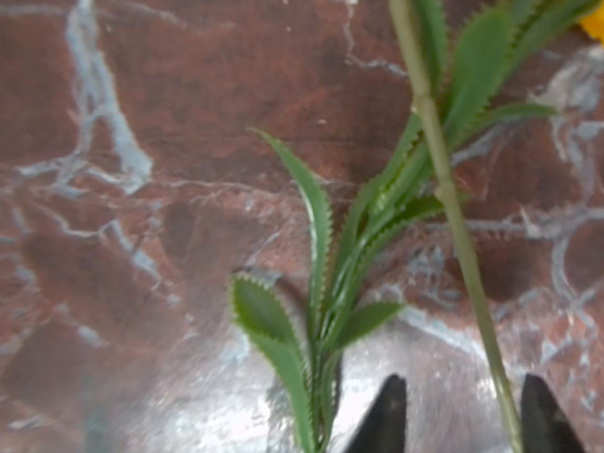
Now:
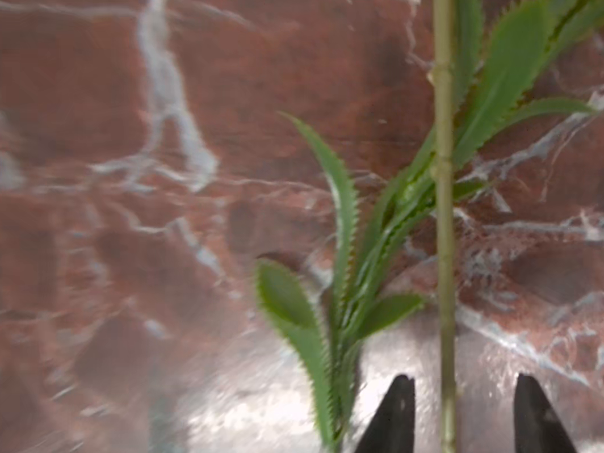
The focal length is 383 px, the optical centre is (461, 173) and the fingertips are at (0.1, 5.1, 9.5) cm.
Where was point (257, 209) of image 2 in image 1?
[195, 211]
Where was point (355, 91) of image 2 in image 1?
[294, 91]
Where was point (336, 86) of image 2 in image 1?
[275, 87]
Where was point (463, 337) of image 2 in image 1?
[409, 336]
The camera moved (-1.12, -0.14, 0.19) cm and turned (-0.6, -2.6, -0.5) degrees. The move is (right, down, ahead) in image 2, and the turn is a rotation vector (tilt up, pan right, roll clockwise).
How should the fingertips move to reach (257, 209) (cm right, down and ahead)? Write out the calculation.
Match in image 1: (195, 211)
Lens distortion: small
Corrected for the turn = (195, 211) rotated by (0.6, 2.6, 0.5) degrees = (220, 204)
Disparity in x = 220 - 257 = -37 px
Pixels from centre = 220 - 461 = -241 px
Depth = (focal length × move right - pixels from centre × move ahead) / disparity = (383 × (-1.12) - (-241) × 0.19) / (-37) = (-428.96 - (-45.79)) / (-37) = -383.17 / (-37) = 10.4 cm
Right of the camera = (x - centre x) × depth / focal length = (257 - 461) × 10.4 / 383 = -5.5 cm
Down from the camera = (y - centre y) × depth / focal length = (209 - 173) × 10.4 / 383 = 1.0 cm
From the fingertips = (right, down, depth) - fingertips = (-5.5, 1.0, 10.4) - (0.1, 5.1, 9.5) = (-5.6, -4.1, 0.9) cm
Is that point where the fingertips would close? no
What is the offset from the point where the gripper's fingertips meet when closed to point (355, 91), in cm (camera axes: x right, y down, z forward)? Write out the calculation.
Match in image 1: (294, 91)
Lens distortion: small
Corrected for the turn = (294, 91) rotated by (0.6, 2.6, 0.5) degrees = (315, 87)
Disparity in x = 315 - 355 = -40 px
Pixels from centre = 315 - 461 = -146 px
Depth = (focal length × move right - pixels from centre × move ahead) / disparity = (383 × (-1.12) - (-146) × 0.19) / (-40) = (-428.96 - (-27.74)) / (-40) = -401.22 / (-40) = 10.0 cm
Right of the camera = (x - centre x) × depth / focal length = (355 - 461) × 10.0 / 383 = -2.8 cm
Down from the camera = (y - centre y) × depth / focal length = (91 - 173) × 10.0 / 383 = -2.1 cm
From the fingertips = (right, down, depth) - fingertips = (-2.8, -2.1, 10.0) - (0.1, 5.1, 9.5) = (-2.9, -7.2, 0.5) cm
Is that point where the fingertips would close? no
